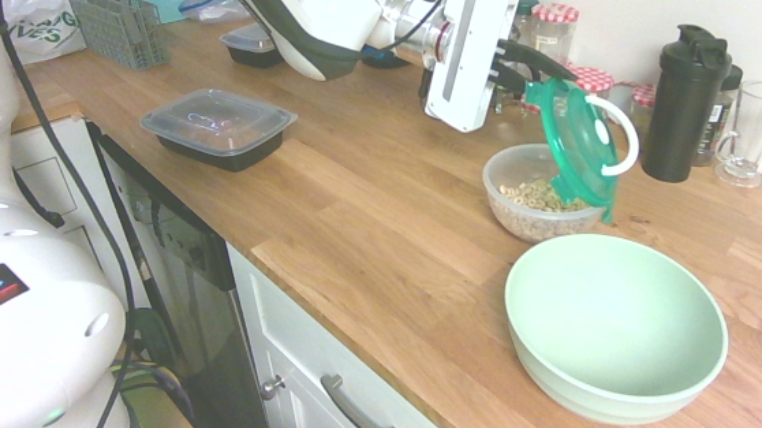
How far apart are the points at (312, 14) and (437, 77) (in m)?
0.175
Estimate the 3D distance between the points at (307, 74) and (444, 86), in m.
0.171
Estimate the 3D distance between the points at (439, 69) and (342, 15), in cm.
14.3
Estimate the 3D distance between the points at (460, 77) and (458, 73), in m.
0.006
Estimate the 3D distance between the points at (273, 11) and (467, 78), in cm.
24.5
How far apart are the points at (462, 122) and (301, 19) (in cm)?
23.5
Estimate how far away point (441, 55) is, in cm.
66.1
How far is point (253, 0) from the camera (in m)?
0.517
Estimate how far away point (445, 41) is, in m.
0.661
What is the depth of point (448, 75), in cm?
67.6
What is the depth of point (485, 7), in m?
0.624
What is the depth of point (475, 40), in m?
0.640
